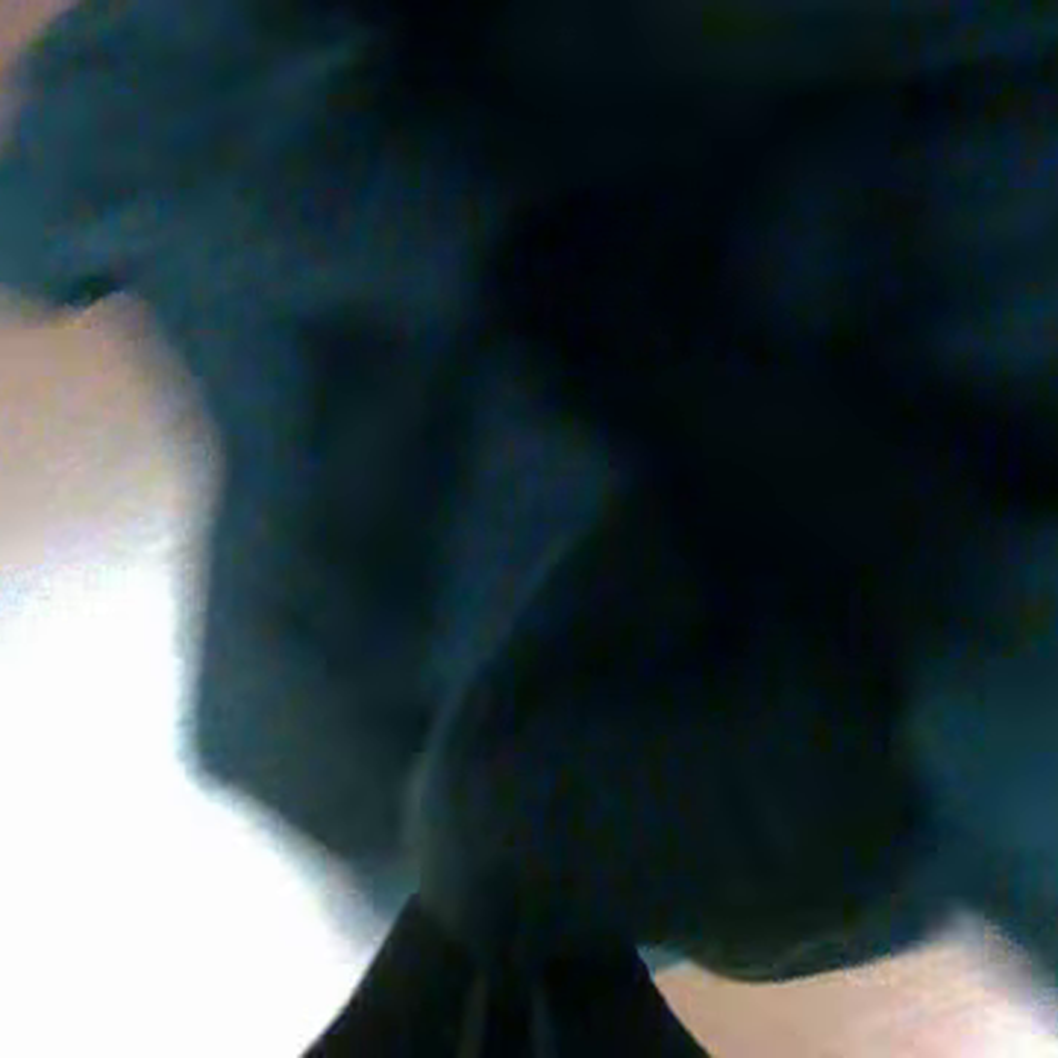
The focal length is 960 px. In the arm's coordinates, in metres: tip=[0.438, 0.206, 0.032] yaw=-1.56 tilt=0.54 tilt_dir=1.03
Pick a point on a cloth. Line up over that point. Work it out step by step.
Cloth: pixel (818, 362)
Going straight down, the gripper lands at: (633, 747)
Gap right in the picture: about 0.020 m
Gap up in the picture: about 0.051 m
Picture right, in the arm's axes = (cos(yaw), sin(yaw)) = (cos(-1.56), sin(-1.56)) = (0.011, -1.000)
Picture up, in the arm's axes = (-sin(yaw), cos(yaw)) = (1.000, 0.011)
Move = gap right * picture right + gap up * picture up = 0.020 * (0.011, -1.000) + 0.051 * (1.000, 0.011) = (0.051, -0.019) m
Target = tip + move = (0.438, 0.206) + (0.051, -0.019) = (0.489, 0.187) m
Length of the move = sqrt(0.051^2 + (-0.019)^2) = 0.054 m
Lined up to begin with (within 0.02 m)? 0.054 >= 0.02, so no
